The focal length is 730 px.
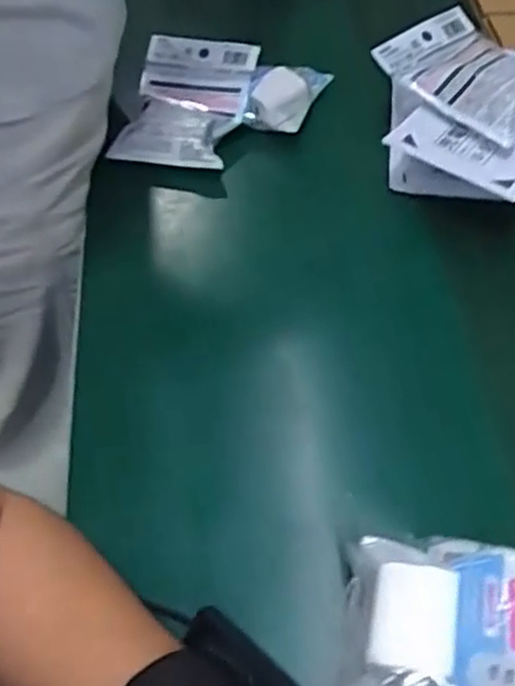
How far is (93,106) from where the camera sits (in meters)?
0.528

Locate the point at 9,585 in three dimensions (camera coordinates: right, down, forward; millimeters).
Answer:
(-104, 101, 311)

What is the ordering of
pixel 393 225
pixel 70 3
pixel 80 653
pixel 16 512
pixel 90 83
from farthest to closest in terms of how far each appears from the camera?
pixel 393 225 → pixel 90 83 → pixel 70 3 → pixel 16 512 → pixel 80 653

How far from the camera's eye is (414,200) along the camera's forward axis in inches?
22.33

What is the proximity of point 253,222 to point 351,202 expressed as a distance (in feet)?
0.263

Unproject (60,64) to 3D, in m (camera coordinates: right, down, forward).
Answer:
(-0.130, -0.185, 0.478)

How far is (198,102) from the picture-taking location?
62.4cm

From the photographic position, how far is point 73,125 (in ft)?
1.684

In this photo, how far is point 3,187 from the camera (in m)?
0.497

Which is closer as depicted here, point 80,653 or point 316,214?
point 80,653

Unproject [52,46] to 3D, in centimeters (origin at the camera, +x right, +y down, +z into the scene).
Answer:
(-13.2, -19.2, 46.5)

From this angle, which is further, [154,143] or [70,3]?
[154,143]

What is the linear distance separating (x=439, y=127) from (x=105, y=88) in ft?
0.815

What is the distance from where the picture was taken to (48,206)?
52.4 centimetres

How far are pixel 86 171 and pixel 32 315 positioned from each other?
0.124 meters

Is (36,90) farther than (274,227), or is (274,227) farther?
(274,227)

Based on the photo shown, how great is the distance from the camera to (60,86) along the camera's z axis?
0.488 metres

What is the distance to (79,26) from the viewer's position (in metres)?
0.482

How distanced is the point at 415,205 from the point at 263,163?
5.02 inches

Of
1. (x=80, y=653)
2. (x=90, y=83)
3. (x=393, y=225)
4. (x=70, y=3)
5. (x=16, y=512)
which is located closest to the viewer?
(x=80, y=653)

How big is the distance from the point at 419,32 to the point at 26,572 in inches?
18.47

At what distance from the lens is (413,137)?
1.707 ft
